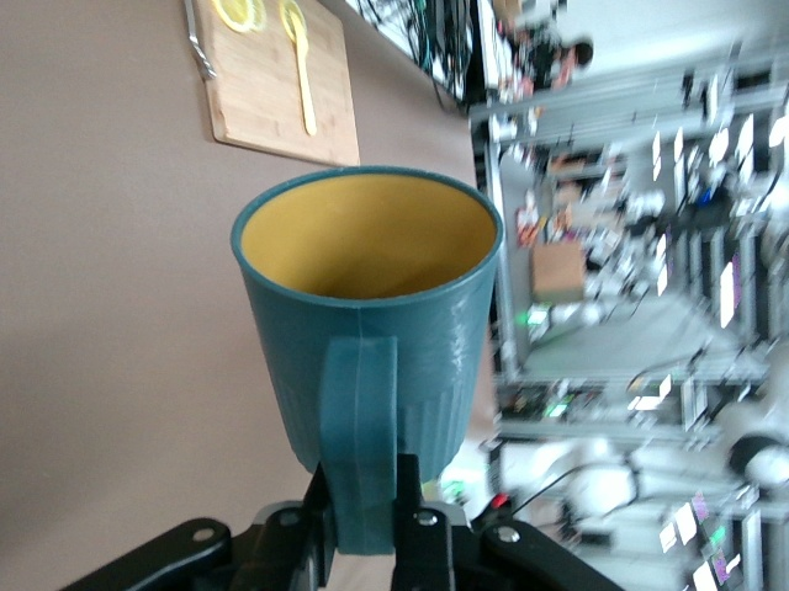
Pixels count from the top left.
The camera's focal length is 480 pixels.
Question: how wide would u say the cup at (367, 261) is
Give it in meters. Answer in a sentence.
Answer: The estimated width of the cup at (367, 261) is 0.069 meters.

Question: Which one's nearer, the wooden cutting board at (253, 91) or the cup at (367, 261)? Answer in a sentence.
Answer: In the comparison between the wooden cutting board at (253, 91) and the cup at (367, 261), the closer to the camera is the cup.

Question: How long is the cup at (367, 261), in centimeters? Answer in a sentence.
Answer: Judging from the image, the cup at (367, 261) is about 11.1 centimeters long.

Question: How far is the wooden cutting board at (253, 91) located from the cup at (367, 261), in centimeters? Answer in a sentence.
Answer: Measured point to point, the wooden cutting board at (253, 91) and the cup at (367, 261) are 46.0 centimeters apart.

